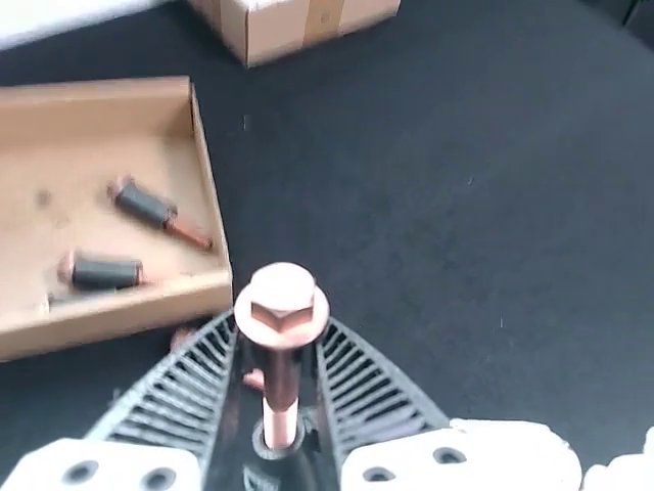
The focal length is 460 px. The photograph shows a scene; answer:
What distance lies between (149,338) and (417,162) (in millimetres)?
239

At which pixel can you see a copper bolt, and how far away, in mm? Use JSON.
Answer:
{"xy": [281, 305], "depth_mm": 102}

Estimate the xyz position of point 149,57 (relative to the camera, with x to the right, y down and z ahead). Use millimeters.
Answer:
(-132, -142, 367)

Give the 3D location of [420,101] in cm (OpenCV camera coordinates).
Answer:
(9.1, -12.2, 41.3)

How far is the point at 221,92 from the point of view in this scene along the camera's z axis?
1.198 ft

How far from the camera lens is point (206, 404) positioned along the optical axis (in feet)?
0.292

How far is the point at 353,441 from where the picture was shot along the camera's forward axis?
81mm

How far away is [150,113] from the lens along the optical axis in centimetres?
30.9

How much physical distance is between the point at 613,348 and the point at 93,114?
0.379 m

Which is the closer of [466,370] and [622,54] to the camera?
[466,370]

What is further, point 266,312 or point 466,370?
point 466,370

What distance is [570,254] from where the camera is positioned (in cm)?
35.8

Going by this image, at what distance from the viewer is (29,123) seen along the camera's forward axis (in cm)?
28.8

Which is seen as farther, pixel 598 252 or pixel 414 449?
pixel 598 252

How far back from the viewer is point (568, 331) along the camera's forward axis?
12.64 inches

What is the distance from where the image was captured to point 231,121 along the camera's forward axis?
0.352 metres

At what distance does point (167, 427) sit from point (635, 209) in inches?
17.23

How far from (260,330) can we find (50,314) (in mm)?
162
